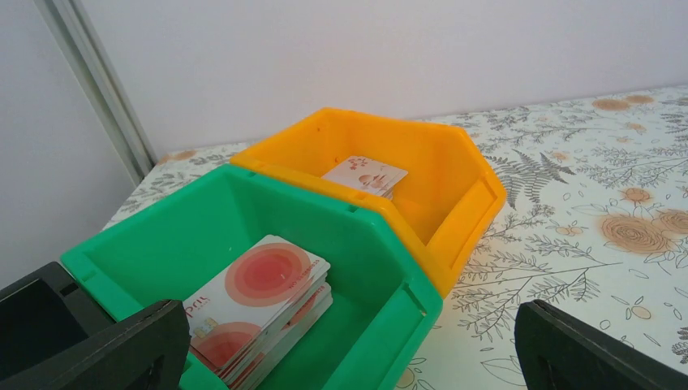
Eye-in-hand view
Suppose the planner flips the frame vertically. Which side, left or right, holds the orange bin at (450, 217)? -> Right
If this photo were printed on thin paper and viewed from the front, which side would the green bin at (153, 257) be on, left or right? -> Left
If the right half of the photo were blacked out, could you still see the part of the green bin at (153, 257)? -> Yes
